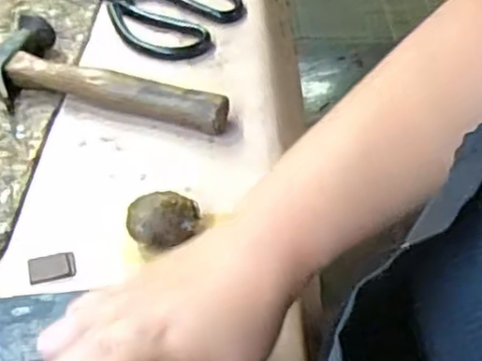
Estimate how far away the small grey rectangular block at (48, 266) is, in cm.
43.8
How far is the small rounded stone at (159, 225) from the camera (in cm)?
44.5
